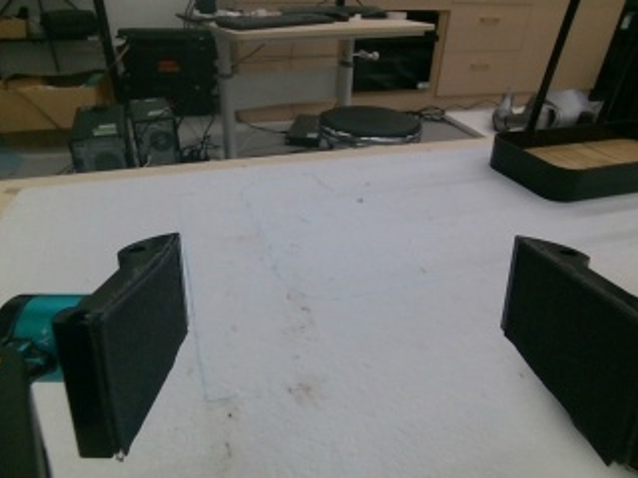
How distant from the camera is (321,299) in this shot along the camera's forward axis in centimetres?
25.1

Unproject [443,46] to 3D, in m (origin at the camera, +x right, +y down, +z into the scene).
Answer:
(0.758, -1.174, 2.660)

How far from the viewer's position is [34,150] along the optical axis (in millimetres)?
2121

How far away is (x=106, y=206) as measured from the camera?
1.098ft

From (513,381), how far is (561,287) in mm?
142

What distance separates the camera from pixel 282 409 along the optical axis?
188 millimetres

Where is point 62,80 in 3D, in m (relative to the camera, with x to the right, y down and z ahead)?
(-1.325, -0.820, 2.176)

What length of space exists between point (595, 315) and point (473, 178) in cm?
35.2

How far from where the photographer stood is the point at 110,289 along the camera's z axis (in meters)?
0.07

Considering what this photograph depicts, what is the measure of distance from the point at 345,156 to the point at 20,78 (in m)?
2.48

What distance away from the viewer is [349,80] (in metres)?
1.97

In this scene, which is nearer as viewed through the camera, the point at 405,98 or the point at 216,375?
the point at 216,375

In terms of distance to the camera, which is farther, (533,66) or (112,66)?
(533,66)

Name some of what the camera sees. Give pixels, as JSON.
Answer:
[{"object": "tray", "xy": [603, 158]}]

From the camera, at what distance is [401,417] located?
188 mm

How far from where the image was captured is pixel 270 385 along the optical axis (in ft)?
0.65

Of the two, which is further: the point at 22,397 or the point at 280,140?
the point at 280,140

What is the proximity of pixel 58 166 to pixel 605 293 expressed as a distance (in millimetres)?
2292
